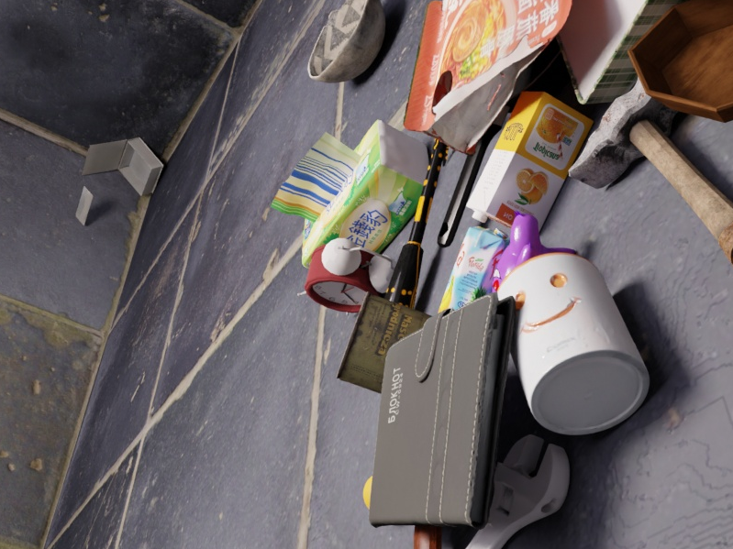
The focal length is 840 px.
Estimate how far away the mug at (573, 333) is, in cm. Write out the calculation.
Edges: (527, 259), (607, 429)
Real size ≈ 13.2 cm
Size in the image = √((607 − 527)² + (429 − 259)²) = 188 px
Depth = focal length × real size ÷ size in the image = 840 × 13.2 ÷ 188 = 59.0 cm
